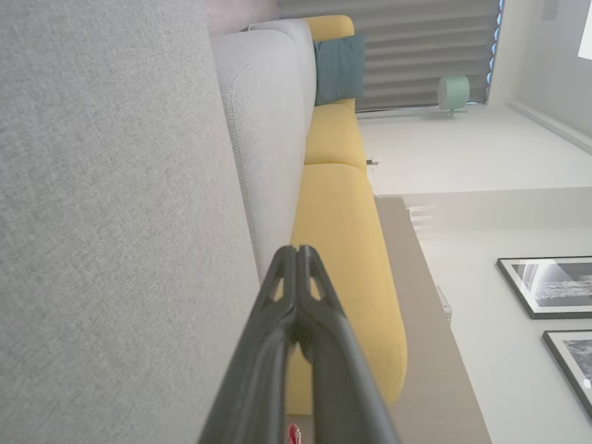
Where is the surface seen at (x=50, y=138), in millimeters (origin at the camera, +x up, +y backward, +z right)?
(38, -153, -111)

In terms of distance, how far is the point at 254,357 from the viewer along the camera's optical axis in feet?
0.22

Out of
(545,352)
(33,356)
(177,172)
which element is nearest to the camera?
(33,356)

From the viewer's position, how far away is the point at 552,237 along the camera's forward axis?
2.02 metres

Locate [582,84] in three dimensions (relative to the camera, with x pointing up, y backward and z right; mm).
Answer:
(1054, -2562, 2185)

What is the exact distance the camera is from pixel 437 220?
2.13 metres

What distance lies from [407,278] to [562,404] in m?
0.69

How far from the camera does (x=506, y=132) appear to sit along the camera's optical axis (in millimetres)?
2850

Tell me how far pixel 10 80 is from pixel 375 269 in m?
0.99

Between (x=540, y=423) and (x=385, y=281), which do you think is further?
(x=540, y=423)

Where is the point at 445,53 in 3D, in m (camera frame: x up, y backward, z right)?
(1.658, -3.381, 1.467)

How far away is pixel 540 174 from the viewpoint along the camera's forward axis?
214.4cm

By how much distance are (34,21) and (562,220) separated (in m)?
2.60

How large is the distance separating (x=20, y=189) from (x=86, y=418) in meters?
0.12

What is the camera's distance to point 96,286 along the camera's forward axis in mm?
177

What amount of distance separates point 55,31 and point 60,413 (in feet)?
0.59

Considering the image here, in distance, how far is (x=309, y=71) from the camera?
1.96 m

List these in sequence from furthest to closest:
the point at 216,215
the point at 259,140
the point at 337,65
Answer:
the point at 337,65, the point at 259,140, the point at 216,215

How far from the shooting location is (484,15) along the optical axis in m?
3.19

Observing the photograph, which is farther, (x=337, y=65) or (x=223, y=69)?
(x=337, y=65)

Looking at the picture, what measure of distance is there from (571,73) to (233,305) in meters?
3.47

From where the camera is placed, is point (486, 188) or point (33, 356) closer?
point (33, 356)

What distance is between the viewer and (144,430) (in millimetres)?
211
